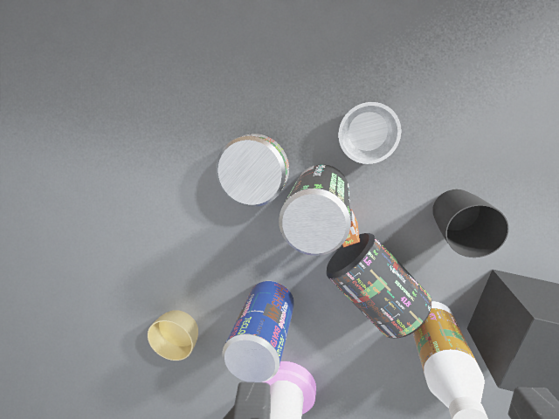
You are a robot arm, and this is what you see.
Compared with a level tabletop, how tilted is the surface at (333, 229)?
0 degrees
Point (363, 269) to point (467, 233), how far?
130 millimeters
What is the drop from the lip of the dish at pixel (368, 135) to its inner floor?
24 millimeters
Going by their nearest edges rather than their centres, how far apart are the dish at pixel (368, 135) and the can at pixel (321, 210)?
22 millimeters
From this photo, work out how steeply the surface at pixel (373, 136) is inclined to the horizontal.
0 degrees
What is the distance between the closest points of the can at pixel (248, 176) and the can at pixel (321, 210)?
12 millimeters
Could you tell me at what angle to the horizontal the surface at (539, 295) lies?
90 degrees
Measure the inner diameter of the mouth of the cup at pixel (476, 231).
54 millimeters
